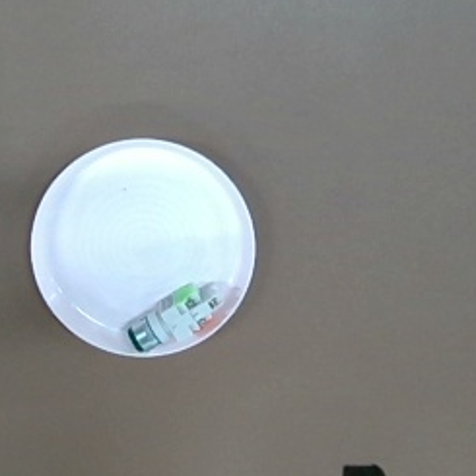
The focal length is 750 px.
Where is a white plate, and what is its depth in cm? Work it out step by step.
Pixel: (142, 220)
Opposite edges: (32, 248), (255, 248)
Apparent size = 255 - 32 = 223 px
Real size ~ 18.6 cm
Depth = focal length * real size / apparent size = 750 * 18.6 / 223 = 62.6 cm
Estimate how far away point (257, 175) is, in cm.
62.4
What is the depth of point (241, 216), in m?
0.62
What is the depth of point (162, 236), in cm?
63.1
